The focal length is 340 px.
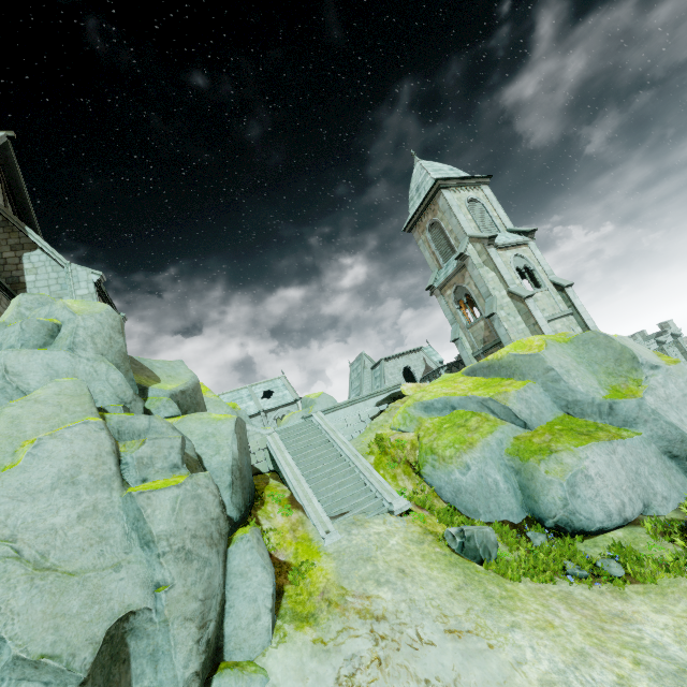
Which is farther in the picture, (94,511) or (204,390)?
(204,390)

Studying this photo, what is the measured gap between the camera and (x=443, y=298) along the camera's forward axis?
2752cm

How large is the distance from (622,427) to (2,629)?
695 inches

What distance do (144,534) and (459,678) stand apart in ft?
22.2

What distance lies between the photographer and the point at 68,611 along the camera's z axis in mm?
5391

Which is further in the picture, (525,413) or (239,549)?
(525,413)

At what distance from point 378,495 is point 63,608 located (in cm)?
913

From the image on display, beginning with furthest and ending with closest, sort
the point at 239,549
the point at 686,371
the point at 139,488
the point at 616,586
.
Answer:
the point at 686,371 > the point at 616,586 > the point at 239,549 > the point at 139,488

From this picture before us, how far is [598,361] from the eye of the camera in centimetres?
1464

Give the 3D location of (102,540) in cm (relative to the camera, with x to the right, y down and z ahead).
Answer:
(-445, 364, 635)

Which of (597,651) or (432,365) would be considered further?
(432,365)

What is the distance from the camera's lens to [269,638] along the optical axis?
768cm

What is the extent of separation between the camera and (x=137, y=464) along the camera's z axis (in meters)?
7.62

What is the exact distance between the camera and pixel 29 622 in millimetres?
5031

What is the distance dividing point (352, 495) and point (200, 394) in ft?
25.1

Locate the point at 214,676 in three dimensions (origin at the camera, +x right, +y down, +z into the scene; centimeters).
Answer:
(-256, 659, 679)

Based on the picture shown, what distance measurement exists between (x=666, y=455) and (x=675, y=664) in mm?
7938

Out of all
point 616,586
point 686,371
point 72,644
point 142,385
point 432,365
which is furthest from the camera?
point 432,365

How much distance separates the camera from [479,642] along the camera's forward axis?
7.34 meters

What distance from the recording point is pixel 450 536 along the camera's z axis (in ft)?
33.5

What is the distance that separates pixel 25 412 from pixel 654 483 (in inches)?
735

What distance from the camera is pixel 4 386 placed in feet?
29.1

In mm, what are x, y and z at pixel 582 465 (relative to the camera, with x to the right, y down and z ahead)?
(8197, 4181, 11789)
